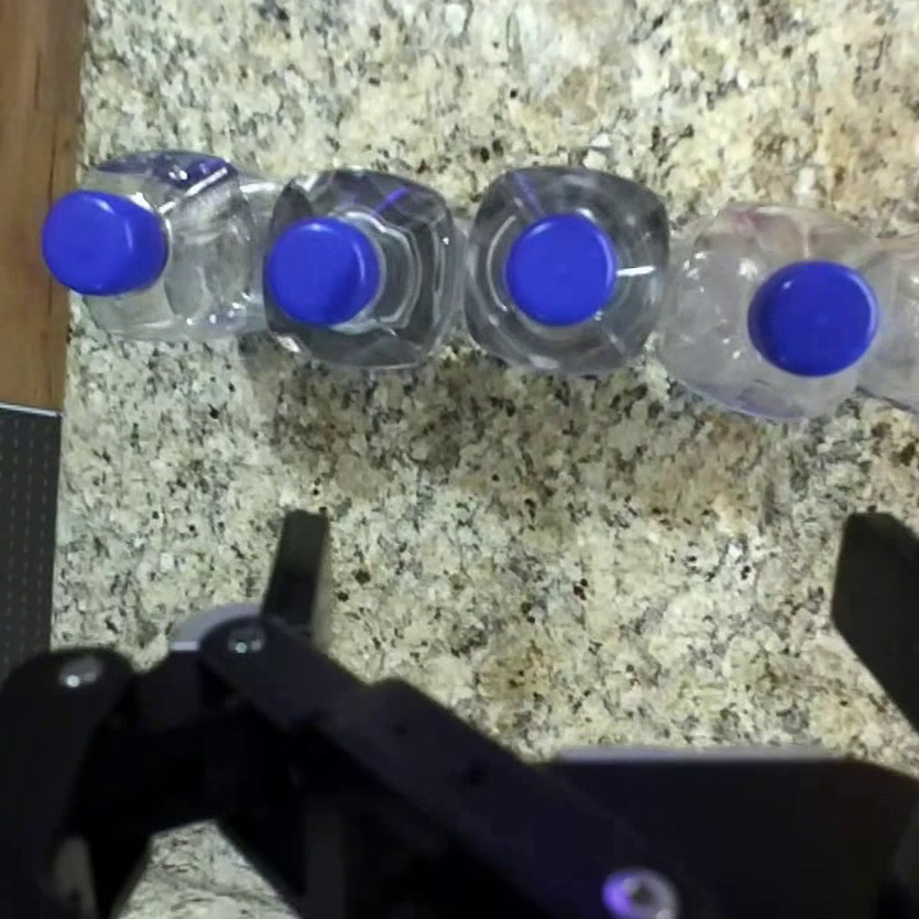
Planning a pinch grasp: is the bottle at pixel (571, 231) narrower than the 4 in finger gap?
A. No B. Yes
B.
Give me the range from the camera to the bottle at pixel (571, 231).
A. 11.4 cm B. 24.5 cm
B.
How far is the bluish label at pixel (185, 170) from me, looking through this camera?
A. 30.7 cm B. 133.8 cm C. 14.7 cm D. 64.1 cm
A.
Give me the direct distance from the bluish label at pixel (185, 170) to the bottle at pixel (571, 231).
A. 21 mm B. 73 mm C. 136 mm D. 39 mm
C.
